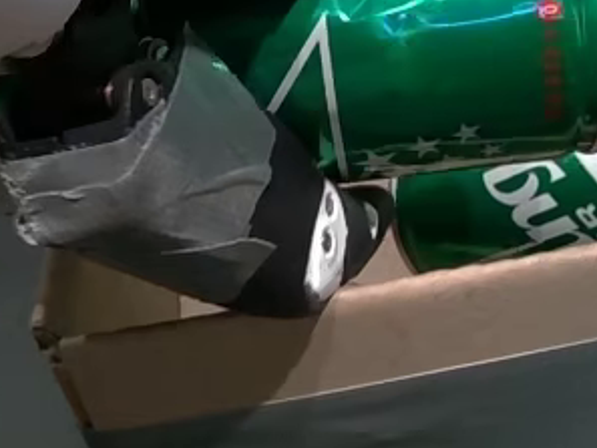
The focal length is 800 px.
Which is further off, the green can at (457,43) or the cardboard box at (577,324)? The cardboard box lies farther out.
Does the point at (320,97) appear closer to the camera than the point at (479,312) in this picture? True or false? true
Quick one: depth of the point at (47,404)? Looks like 10.4 inches.
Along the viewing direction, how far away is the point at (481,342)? Approximately 6.2 inches.
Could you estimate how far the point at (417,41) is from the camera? The depth is 4.6 inches.
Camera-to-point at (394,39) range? The camera is 4.6 inches from the point at (394,39).
